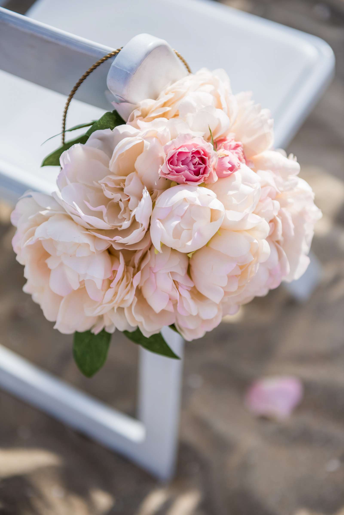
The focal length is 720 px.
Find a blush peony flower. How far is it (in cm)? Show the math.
Location: (282, 224)
Endpoints: (273, 288), (290, 156)
Span in pixels = √((290 − 273)² + (288 − 156)²) = 133 px
Real span ≈ 12.0 cm
Depth = focal length × real span ÷ span in pixels = 720 × 12.0 ÷ 133 = 65.0 cm
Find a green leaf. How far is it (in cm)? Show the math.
Location: (97, 125)
Endpoints: (40, 165), (118, 114)
Span in pixels = √((118 − 40)² + (165 − 114)²) = 93 px
Real span ≈ 8.6 cm
Depth = focal length × real span ÷ span in pixels = 720 × 8.6 ÷ 93 = 66.6 cm
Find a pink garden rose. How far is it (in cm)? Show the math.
Location: (189, 161)
Endpoints: (166, 157), (215, 165)
Span in pixels = √((215 − 166)² + (165 − 157)²) = 50 px
Real span ≈ 4.1 cm
Depth = focal length × real span ÷ span in pixels = 720 × 4.1 ÷ 50 = 59.0 cm
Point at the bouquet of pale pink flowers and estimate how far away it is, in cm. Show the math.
Location: (164, 219)
Endpoints: (36, 302), (282, 151)
Span in pixels = √((282 − 36)² + (302 − 151)²) = 289 px
Real span ≈ 24.7 cm
Depth = focal length × real span ÷ span in pixels = 720 × 24.7 ÷ 289 = 61.5 cm
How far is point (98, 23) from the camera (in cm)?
96.4
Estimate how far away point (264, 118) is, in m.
0.643
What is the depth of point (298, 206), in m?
0.654
